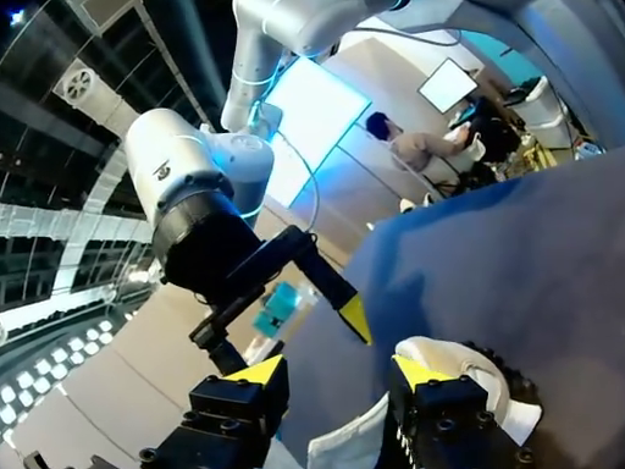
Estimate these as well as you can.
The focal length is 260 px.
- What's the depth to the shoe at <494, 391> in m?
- Its depth is about 0.100 metres.
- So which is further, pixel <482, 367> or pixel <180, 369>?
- That's pixel <180, 369>.
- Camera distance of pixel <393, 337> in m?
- Somewhere near 0.364 metres.
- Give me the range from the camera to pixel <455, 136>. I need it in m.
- 1.769 metres, roughly.
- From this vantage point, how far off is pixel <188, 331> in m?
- I'd say 2.381 metres.
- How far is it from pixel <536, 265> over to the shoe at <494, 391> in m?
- ~0.178 metres
